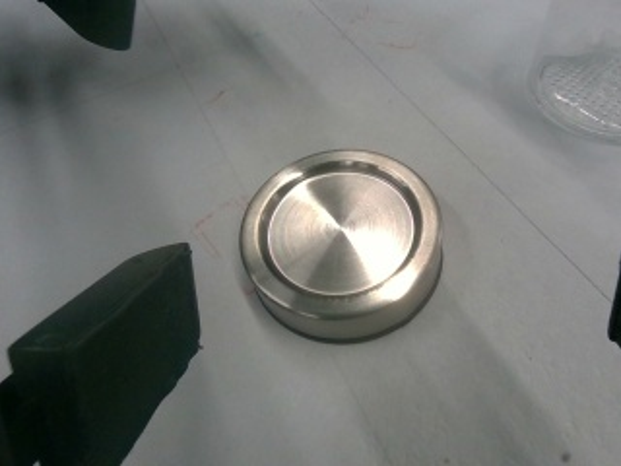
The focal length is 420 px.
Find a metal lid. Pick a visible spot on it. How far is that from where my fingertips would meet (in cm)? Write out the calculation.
Where the fingertips would meet: at (397, 257), depth ≈ 11.2 cm
Metal lid: at (340, 237), depth ≈ 14.7 cm
Ahead = object depth - fingertip depth = 14.7 - 11.2 = 3.5 cm
Right of the fingertips ≈ -1.7 cm
Down from the fingertips ≈ -0.5 cm
Straight-line distance = √(ahead² + right² + down²) = √(3.5² + (-1.7)² + (-0.5)²) = 3.9 cm
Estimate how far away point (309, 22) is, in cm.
25.4
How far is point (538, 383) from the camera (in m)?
0.13
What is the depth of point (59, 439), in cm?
5.6
